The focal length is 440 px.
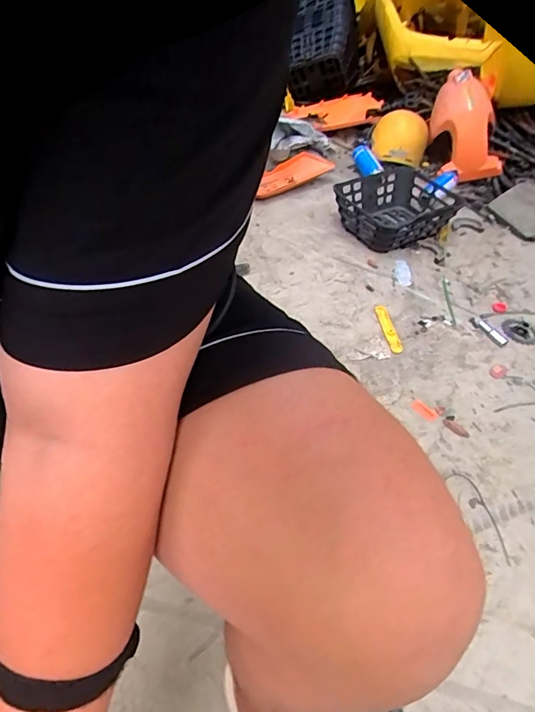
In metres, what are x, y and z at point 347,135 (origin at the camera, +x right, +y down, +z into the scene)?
(0.300, -0.826, 1.648)

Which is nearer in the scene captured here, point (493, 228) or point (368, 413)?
point (368, 413)

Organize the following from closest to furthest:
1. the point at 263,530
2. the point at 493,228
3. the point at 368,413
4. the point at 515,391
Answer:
the point at 263,530, the point at 368,413, the point at 515,391, the point at 493,228

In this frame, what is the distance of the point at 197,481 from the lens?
0.738 ft

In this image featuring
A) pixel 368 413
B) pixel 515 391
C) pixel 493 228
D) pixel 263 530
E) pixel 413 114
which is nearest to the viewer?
pixel 263 530

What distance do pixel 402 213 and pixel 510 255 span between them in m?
0.317

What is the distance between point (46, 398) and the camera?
202 mm

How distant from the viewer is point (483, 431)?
864mm

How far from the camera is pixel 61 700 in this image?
239 mm

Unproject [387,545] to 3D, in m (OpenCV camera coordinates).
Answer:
(0.049, 0.077, 0.180)

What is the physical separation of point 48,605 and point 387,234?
43.62 inches

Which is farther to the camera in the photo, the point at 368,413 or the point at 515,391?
the point at 515,391

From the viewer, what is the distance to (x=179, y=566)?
24.6 centimetres

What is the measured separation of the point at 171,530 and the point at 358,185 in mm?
1222

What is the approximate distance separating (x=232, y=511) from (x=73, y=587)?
0.083 m

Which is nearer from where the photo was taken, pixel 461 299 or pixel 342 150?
pixel 461 299

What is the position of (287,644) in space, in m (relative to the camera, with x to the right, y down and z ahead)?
(0.009, 0.134, 0.205)

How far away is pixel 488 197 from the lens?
132.5cm

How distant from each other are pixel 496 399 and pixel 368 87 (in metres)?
1.414

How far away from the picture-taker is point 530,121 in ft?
4.765

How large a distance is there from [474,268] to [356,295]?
1.085 ft

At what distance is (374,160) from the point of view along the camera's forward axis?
142.2cm

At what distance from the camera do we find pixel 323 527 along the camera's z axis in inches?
7.35
